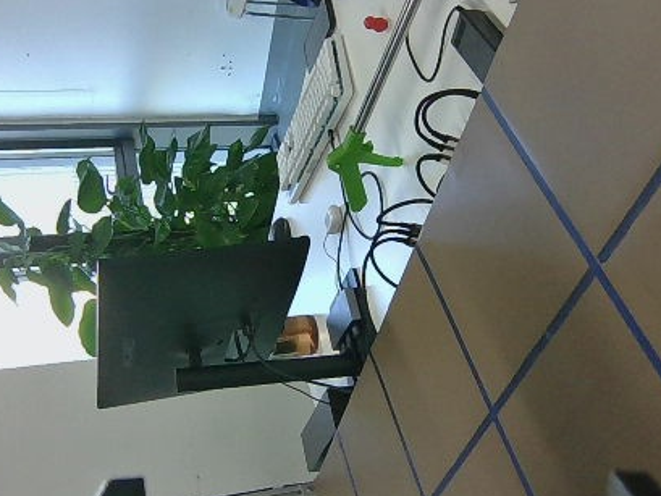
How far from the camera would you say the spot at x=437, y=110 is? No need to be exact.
Roughly 99 centimetres from the viewpoint.
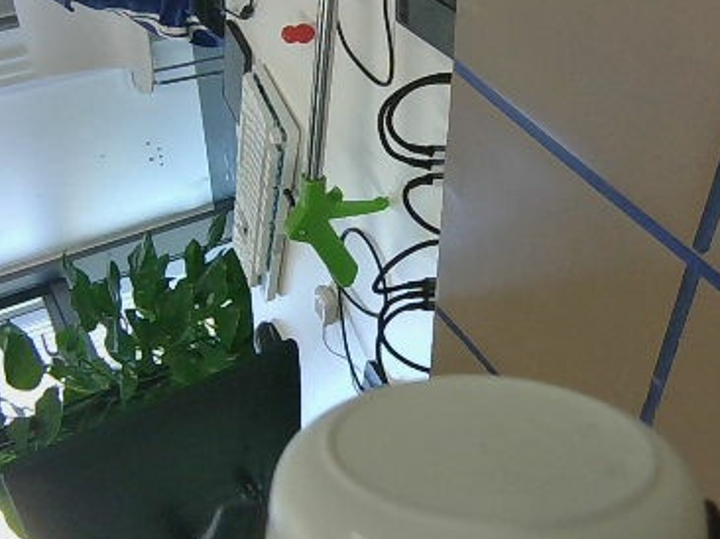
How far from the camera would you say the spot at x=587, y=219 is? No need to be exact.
Roughly 56 centimetres from the viewpoint.
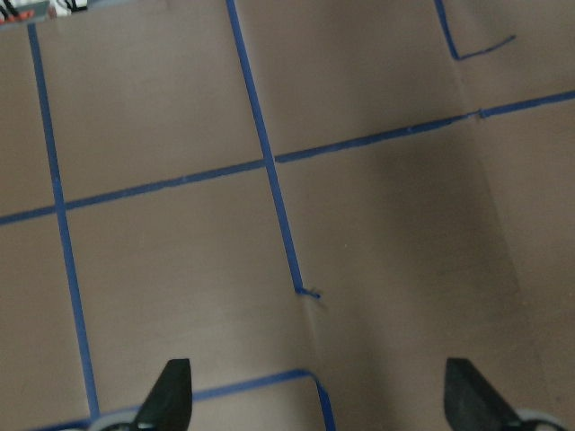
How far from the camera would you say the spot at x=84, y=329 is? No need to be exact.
Roughly 45 centimetres from the viewpoint.
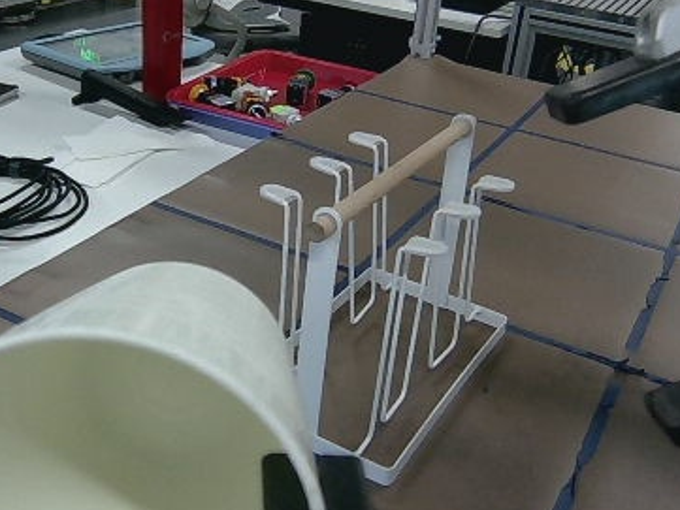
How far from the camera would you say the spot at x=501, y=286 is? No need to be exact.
Roughly 83 centimetres from the viewpoint.
